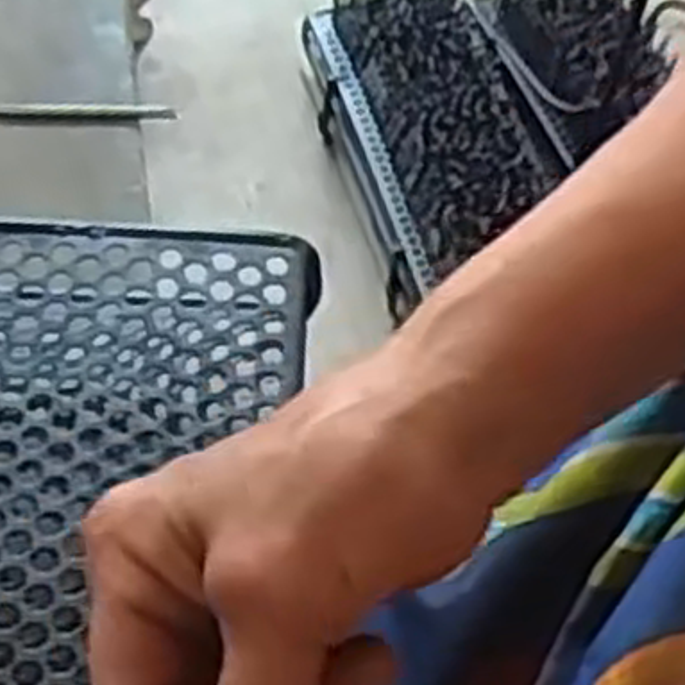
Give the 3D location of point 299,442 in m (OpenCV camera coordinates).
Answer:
(-0.010, 0.022, 0.294)

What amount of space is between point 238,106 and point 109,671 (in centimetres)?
105.9

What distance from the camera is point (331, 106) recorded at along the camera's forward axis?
126.0 centimetres

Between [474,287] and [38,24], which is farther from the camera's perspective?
[38,24]

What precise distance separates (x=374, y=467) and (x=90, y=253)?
186 millimetres

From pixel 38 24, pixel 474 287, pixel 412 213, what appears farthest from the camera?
pixel 412 213

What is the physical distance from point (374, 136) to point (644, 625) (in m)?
0.831

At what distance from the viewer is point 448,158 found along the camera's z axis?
113.6 centimetres

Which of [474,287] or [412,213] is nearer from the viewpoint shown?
[474,287]

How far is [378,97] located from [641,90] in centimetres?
22.5

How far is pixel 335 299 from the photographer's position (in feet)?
3.912

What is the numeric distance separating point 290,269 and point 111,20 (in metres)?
0.243

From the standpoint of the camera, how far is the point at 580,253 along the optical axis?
12.36 inches

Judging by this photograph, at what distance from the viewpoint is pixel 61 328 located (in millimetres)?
421

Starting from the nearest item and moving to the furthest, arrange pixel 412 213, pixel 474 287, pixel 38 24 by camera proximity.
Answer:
pixel 474 287 → pixel 38 24 → pixel 412 213

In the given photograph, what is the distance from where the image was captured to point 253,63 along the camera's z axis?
134.9 cm

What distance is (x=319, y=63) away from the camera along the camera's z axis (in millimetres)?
1297

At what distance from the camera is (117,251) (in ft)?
1.444

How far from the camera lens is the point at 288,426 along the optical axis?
300 millimetres

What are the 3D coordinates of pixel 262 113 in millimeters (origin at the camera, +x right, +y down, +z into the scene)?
(-79, -219, 1302)

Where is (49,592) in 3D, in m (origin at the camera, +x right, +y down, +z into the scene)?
(-0.084, 0.072, 0.368)

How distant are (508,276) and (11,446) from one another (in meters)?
0.170
